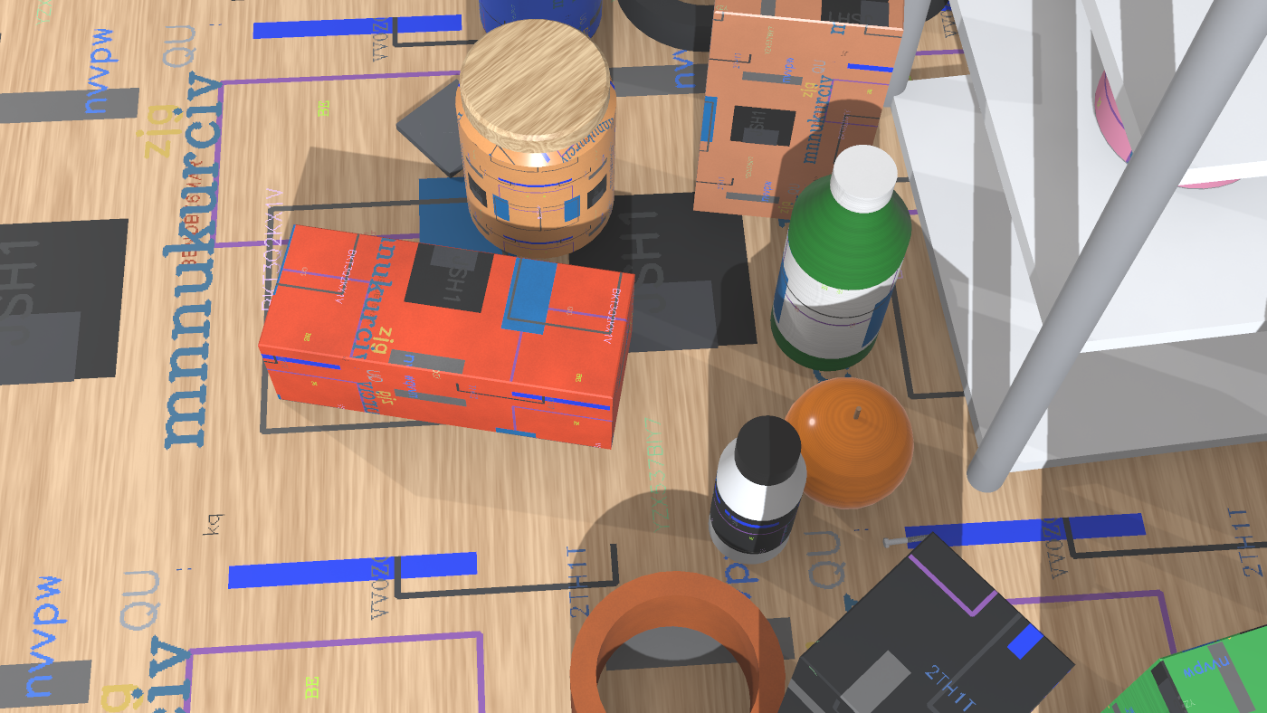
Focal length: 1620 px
The actual distance between the bolt @ x=903, y=540 and the jar @ x=538, y=137 is close to 27.7 cm.
From the viewpoint of this photo, the box @ x=789, y=97 is 82.0 cm away.
The straight-line distance between the spot at pixel x=1147, y=272 and the box @ x=789, y=97 is 19.9 cm.
